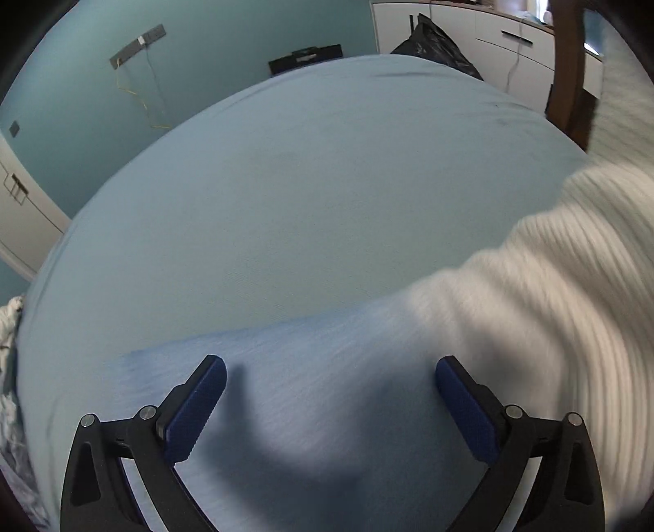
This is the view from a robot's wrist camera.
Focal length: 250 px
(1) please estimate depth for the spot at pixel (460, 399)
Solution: ~8 cm
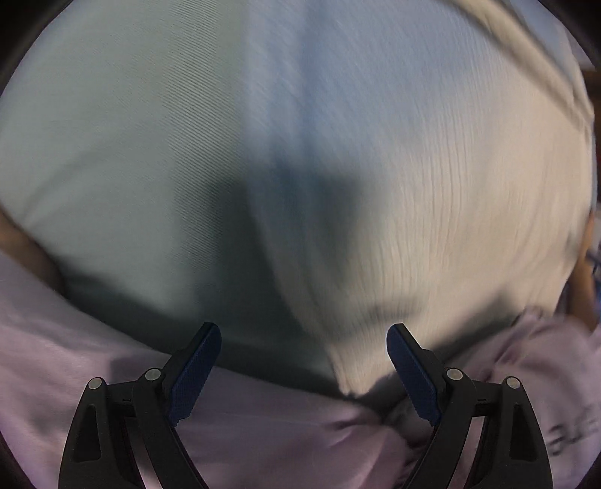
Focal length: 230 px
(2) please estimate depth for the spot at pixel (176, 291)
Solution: ~13 cm
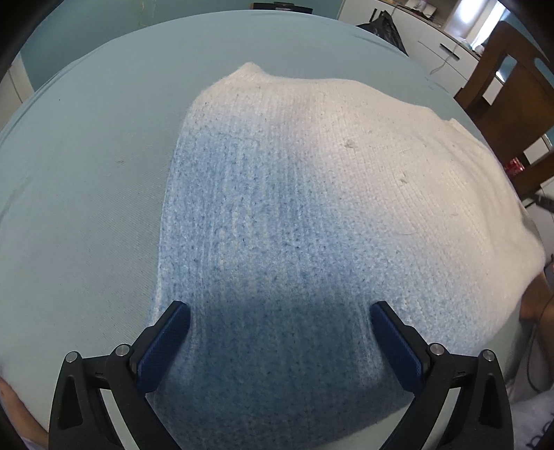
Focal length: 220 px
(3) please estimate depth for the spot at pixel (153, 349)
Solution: ~7 cm
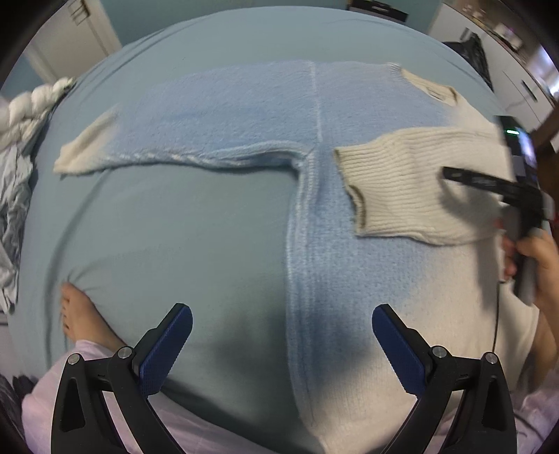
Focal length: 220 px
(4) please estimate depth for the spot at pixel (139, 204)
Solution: ~26 cm
